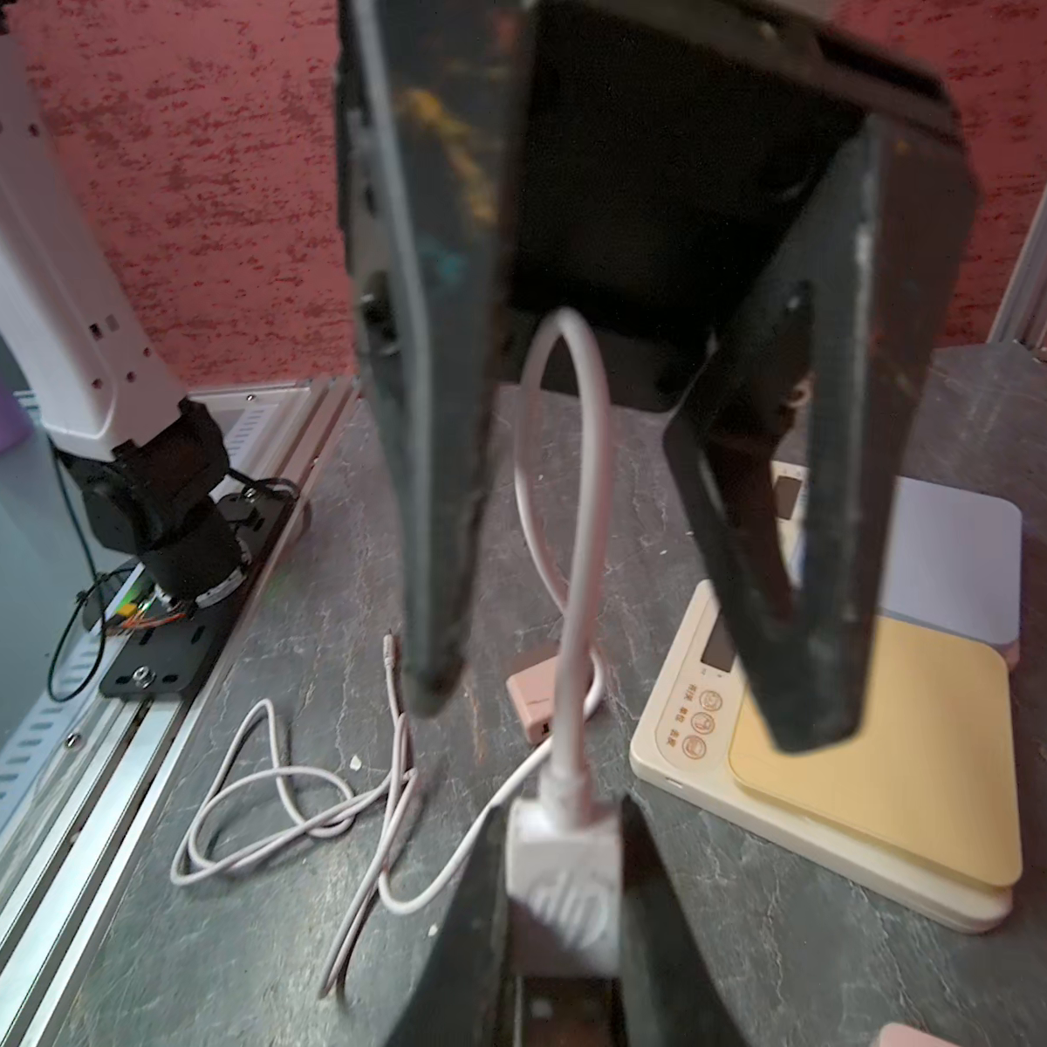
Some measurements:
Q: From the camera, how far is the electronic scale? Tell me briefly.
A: I'd estimate 27 centimeters.
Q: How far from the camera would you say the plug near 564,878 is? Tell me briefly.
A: It's about 7 centimeters away.
